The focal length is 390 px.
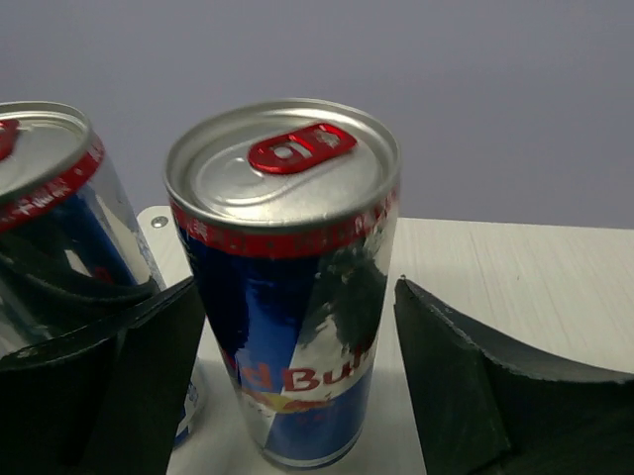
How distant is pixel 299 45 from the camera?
1.127 ft

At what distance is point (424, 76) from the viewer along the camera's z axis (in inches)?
13.72

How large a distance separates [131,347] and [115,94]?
0.389 metres

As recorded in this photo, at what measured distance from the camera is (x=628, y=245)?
0.828ft

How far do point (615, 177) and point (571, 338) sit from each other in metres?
0.278

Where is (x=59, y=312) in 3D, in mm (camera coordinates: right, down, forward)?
(-60, 17, 90)

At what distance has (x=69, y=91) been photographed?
401mm

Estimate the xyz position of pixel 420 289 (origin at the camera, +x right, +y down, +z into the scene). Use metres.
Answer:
(0.035, 0.016, 0.128)

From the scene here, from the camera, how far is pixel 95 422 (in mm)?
76

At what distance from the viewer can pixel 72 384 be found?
0.068 meters

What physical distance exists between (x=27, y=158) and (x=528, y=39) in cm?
36.4

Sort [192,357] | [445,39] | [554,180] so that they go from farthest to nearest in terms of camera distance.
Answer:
[554,180]
[445,39]
[192,357]

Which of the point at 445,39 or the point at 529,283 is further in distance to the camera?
the point at 445,39

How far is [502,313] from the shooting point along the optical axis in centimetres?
21.6

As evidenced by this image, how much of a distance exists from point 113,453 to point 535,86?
39.6 cm

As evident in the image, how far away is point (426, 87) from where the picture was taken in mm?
355

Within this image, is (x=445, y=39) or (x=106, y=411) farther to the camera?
(x=445, y=39)
